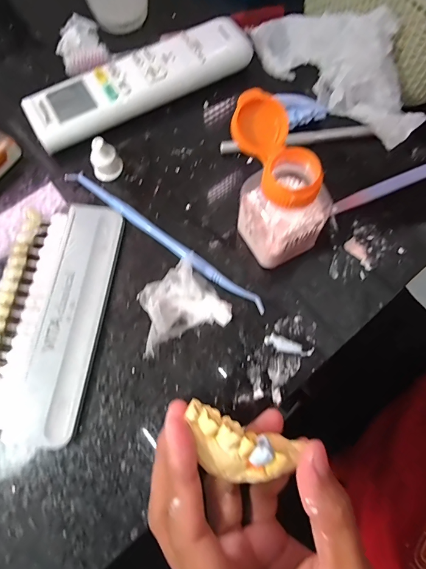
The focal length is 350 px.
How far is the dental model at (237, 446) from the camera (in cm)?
15.8
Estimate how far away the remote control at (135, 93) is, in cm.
26.6
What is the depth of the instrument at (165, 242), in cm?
23.0
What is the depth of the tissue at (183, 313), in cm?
21.2
